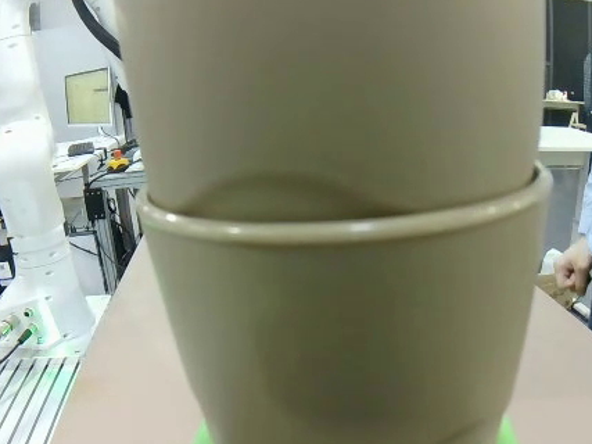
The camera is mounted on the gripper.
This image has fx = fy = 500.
Roughly how far is the surface at [436, 290] from the surface at [160, 140] in the actual scene?

43 mm

Q: distance between the surface at [216, 415] and the surface at [277, 282]?

35 mm

What distance separates the surface at [323, 393] from the camera?

70 mm

what is distance between the surface at [121, 244] and the surface at [246, 314]

2730 mm

What distance is the surface at [436, 290] from the camera at?

64 mm

How far back from the lens is the surface at [246, 314]?

68 mm

Estimate the depth separation of the surface at [121, 244] relative to the surface at [216, 415].

2540 mm

Is the surface at [277, 282] out past 45 mm from the camera? (yes/no)

Yes

